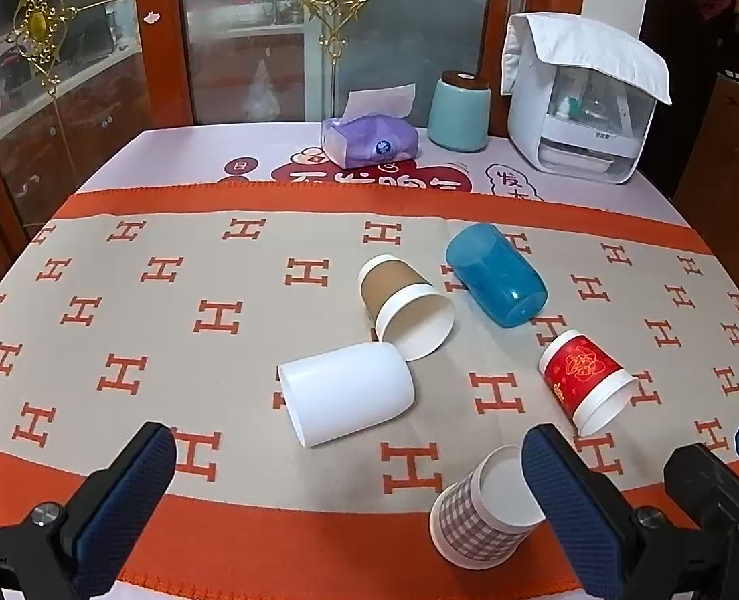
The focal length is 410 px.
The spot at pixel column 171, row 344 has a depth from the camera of 14.3 in.
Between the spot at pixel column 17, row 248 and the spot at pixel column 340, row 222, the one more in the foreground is the spot at pixel column 340, row 222.
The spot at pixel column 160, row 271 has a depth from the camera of 17.1 in.
